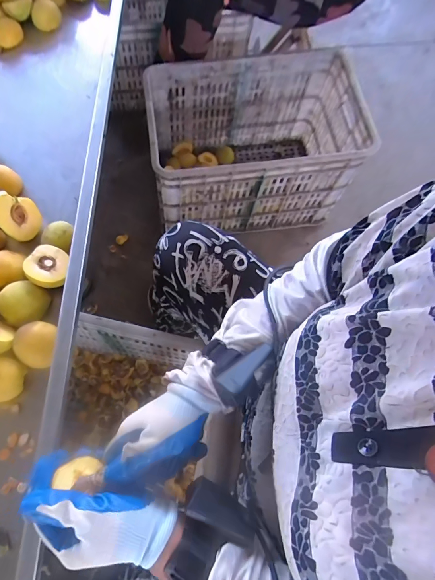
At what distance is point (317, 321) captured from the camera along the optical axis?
290mm

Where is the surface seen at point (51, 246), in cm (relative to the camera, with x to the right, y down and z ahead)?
(-25.5, -6.2, 46.1)

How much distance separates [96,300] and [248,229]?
51.2 centimetres

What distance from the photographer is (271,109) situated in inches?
43.64

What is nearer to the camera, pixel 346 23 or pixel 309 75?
pixel 309 75

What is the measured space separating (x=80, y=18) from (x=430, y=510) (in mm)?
1023

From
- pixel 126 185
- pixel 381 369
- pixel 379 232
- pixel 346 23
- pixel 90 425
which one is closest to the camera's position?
pixel 381 369

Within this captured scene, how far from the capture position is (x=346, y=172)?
2.944ft

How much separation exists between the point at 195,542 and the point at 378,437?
7.49 inches

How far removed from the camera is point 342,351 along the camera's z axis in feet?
0.84

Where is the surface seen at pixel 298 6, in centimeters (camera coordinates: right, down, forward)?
(19.4, -73.8, 100.0)

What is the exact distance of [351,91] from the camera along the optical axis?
3.216 ft

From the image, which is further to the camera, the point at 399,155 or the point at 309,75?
the point at 399,155

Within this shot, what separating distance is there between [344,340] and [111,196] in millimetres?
923

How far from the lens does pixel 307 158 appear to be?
810 millimetres

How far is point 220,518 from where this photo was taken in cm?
28.0

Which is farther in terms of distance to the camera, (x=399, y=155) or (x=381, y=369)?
(x=399, y=155)

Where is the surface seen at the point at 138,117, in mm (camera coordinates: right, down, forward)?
(-291, -580, 1159)

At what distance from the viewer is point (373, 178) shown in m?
1.20

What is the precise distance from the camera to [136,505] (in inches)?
10.56

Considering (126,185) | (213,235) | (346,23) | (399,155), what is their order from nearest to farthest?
(213,235)
(126,185)
(399,155)
(346,23)

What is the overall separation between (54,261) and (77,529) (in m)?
0.35
